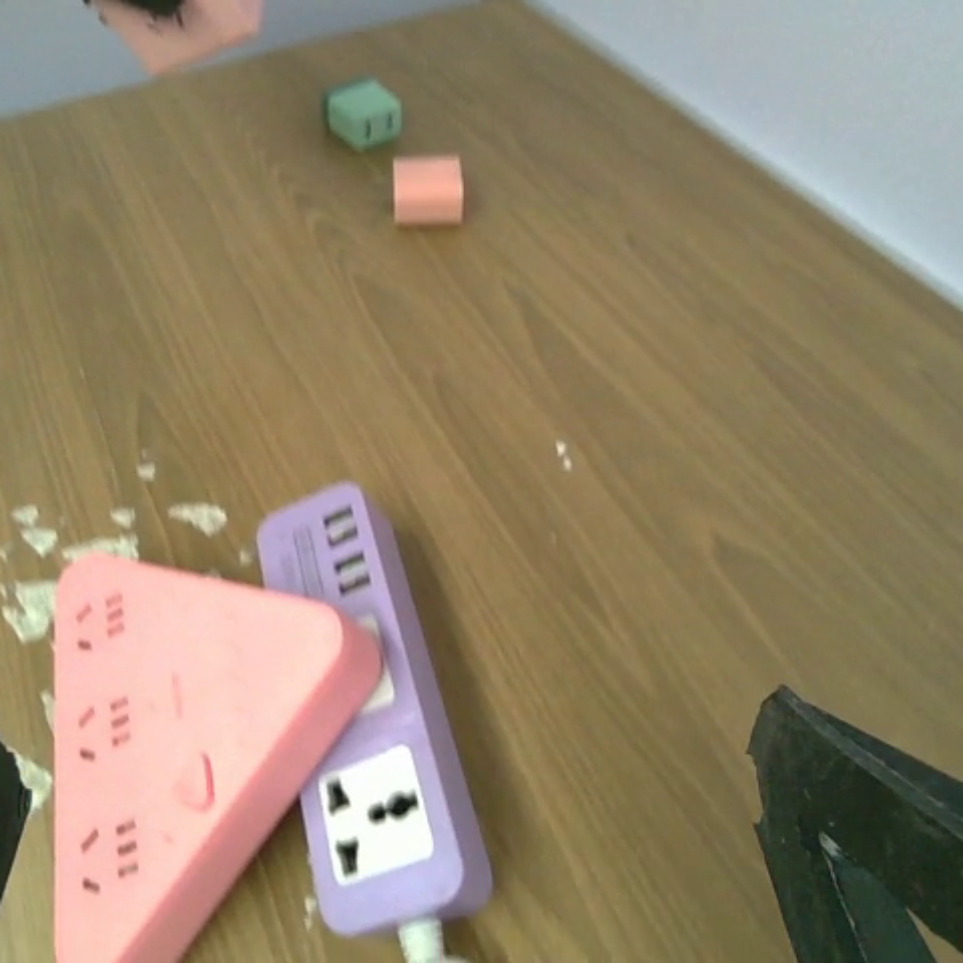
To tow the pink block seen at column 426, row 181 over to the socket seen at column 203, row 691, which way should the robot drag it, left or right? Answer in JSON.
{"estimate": "left"}
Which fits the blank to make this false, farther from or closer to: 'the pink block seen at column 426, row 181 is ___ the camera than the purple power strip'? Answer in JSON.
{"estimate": "closer to"}
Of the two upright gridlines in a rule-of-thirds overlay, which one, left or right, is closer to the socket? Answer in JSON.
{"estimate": "left"}
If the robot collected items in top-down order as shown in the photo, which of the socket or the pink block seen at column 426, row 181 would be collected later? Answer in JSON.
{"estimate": "the socket"}
